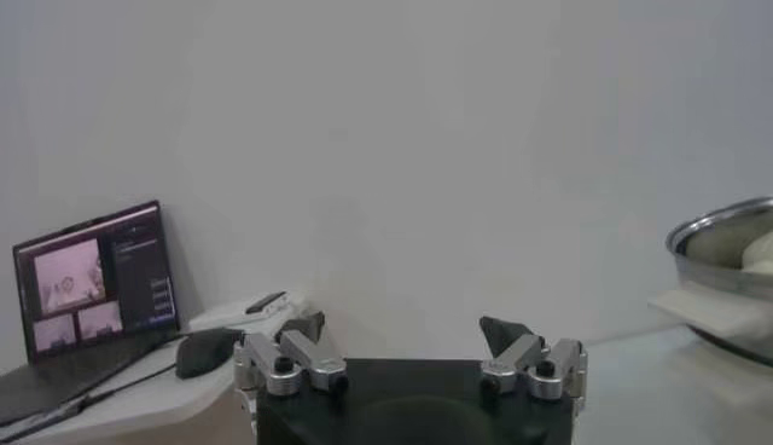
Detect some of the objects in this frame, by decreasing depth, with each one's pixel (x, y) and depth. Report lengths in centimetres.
- black laptop: [97, 295], 78.1 cm
- black computer mouse: [202, 352], 49.1 cm
- metal bowl: [708, 249], 43.1 cm

